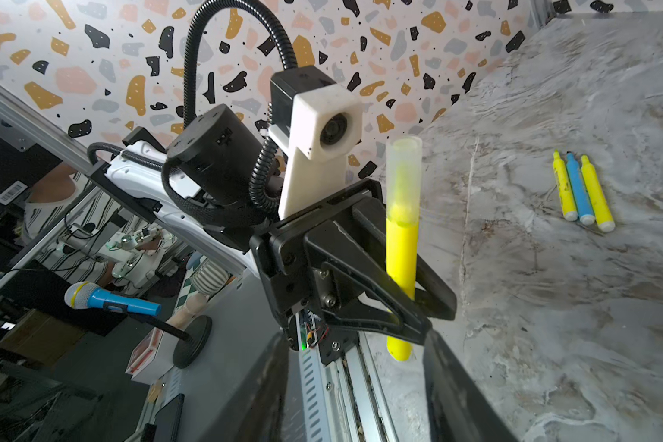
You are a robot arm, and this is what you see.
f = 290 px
(1) If the blue pen at pixel x=578, y=189 is tapped gently on its left side as the camera sees it, so it shifts a bit, are the translucent pen cap at pixel x=404, y=167 and the blue pen at pixel x=578, y=189 further apart or closer together afterwards?
Solution: further apart
(2) Rejecting the object shown lower in the frame, which of the yellow pen at pixel x=401, y=266 or the translucent pen cap at pixel x=404, y=167 would be chosen?
Solution: the translucent pen cap
(3) With x increasing to the right across the image, is the x-coordinate of the yellow pen at pixel x=401, y=266 greater than that of the blue pen at pixel x=578, y=189?
Solution: no
(4) If the camera faces along -z, as in OpenGL, which would have the larger z coordinate, the yellow pen at pixel x=401, y=266 or the blue pen at pixel x=578, y=189?
Solution: the yellow pen
